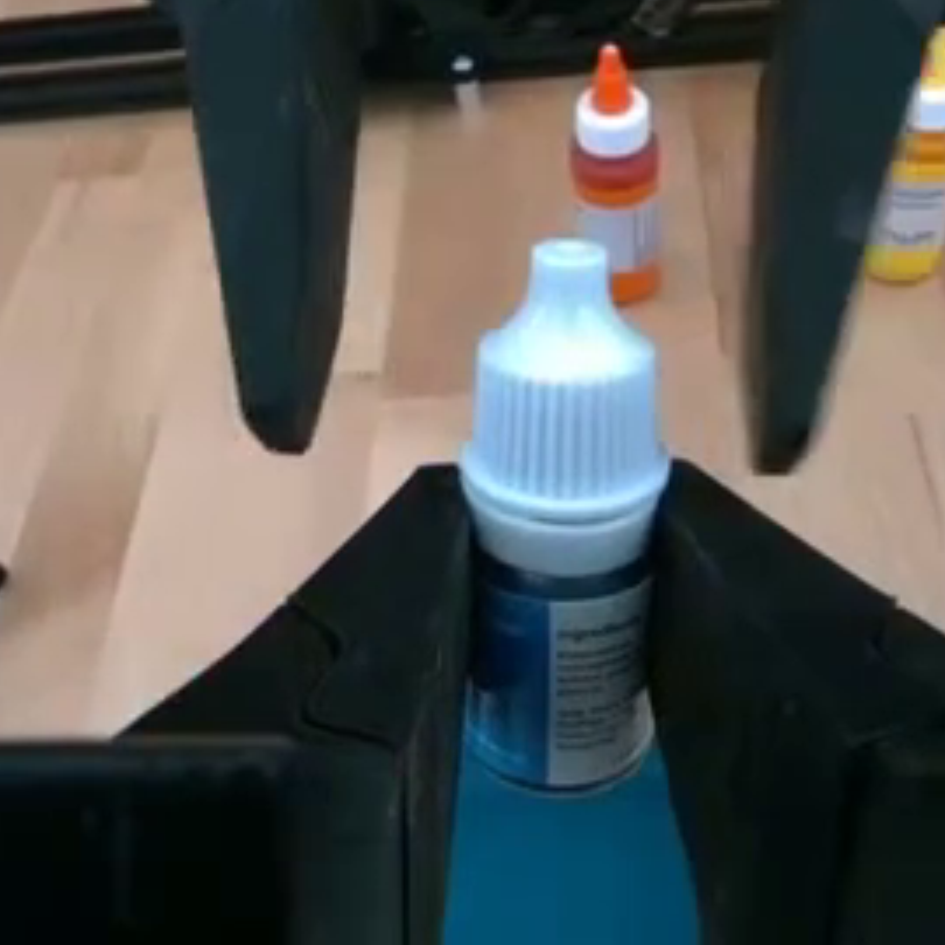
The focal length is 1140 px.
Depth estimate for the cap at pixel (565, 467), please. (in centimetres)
9.2 centimetres
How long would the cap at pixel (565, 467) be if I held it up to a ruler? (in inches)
0.9 inches
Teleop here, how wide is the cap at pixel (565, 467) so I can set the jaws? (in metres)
0.015 metres
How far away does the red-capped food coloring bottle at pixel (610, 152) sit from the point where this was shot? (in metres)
0.429 metres
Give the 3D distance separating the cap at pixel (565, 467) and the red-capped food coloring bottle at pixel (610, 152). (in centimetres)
34.9 centimetres
